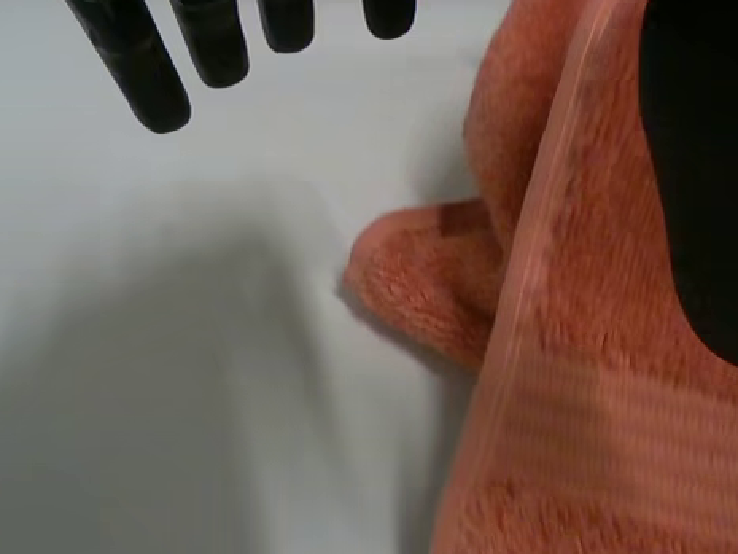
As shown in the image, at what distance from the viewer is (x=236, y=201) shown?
15.85 inches

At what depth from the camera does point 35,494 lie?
281 mm

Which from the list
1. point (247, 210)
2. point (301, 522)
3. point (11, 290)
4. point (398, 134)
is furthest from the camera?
point (398, 134)

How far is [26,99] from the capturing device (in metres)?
0.438

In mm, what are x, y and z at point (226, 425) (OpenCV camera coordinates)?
(-69, 73, 312)

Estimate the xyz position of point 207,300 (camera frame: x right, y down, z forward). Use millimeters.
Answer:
(-90, 13, 355)

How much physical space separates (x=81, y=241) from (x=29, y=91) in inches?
5.91

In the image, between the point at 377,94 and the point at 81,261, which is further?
the point at 377,94

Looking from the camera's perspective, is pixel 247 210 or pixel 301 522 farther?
pixel 247 210

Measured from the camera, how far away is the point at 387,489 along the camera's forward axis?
30.1 cm

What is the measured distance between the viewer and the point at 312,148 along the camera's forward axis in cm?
44.2

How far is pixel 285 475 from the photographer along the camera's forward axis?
0.300 meters

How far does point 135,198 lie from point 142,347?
0.110 metres

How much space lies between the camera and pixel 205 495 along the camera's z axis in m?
0.289

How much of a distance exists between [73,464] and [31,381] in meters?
0.051

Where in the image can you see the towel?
(660, 481)

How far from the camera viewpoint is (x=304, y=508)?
0.955ft

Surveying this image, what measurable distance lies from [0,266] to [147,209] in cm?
8.4
